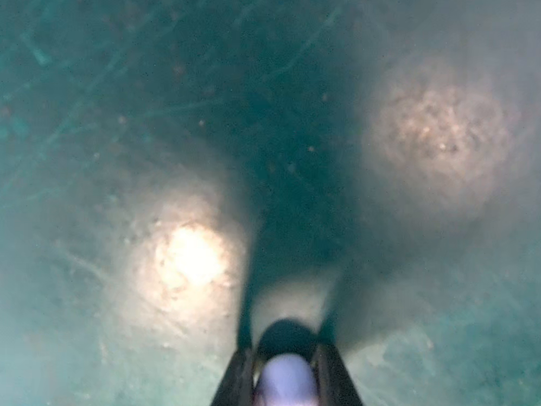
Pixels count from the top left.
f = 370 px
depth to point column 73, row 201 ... 8cm
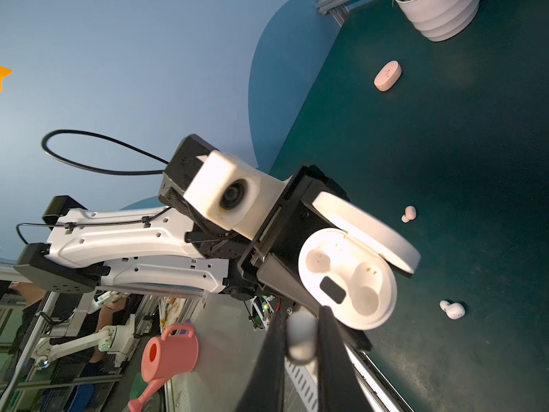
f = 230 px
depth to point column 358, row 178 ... 48cm
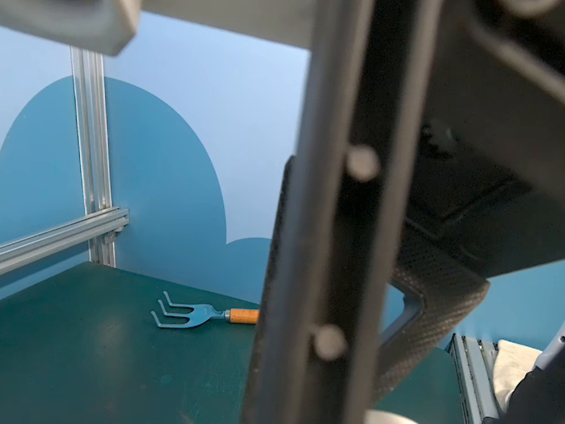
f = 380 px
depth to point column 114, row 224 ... 78cm
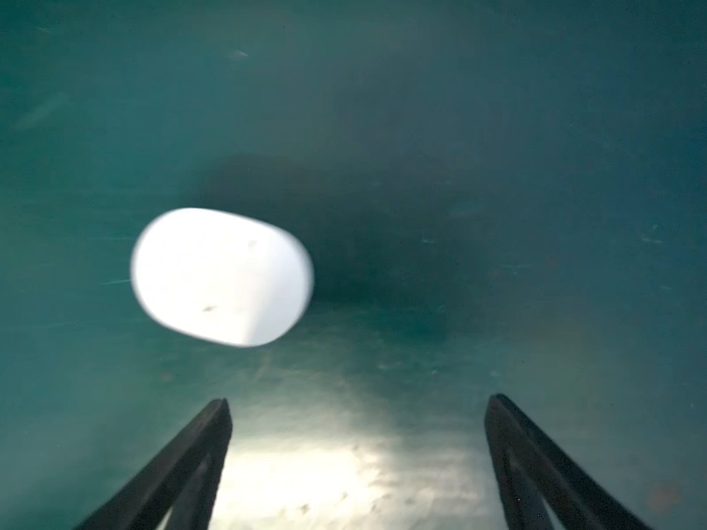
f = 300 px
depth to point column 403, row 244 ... 12cm
